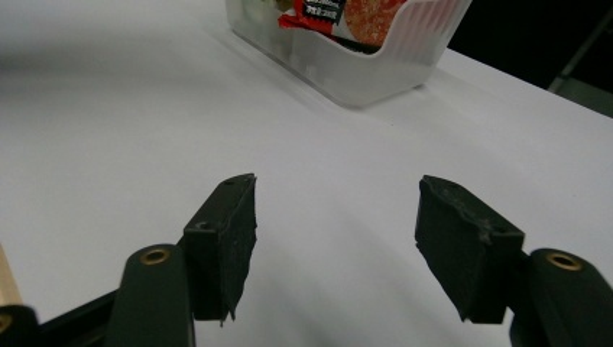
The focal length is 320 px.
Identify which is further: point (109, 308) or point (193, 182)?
point (193, 182)

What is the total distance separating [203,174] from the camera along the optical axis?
0.197 m

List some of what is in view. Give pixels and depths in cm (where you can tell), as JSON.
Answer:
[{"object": "bag", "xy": [340, 10]}, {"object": "bin", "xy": [391, 74], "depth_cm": 26.9}]

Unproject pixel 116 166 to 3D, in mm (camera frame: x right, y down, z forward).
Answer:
(-116, -4, 191)

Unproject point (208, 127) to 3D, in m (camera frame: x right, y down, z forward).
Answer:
(-0.072, -0.033, 0.231)

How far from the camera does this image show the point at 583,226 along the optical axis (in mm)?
212

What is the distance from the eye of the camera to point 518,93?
1.185 ft

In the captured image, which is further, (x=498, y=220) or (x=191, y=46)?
(x=191, y=46)

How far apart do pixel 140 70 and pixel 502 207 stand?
31.1 cm

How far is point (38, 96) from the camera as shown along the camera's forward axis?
9.14 inches

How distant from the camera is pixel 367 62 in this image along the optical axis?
240 mm

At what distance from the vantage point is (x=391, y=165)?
8.99 inches

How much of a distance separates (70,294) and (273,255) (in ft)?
0.296

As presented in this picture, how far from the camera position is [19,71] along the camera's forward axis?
0.253 meters

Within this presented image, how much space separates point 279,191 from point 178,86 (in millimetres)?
145

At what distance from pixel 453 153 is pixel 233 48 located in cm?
24.3

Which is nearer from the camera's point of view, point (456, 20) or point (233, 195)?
point (233, 195)

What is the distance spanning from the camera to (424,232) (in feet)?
0.317
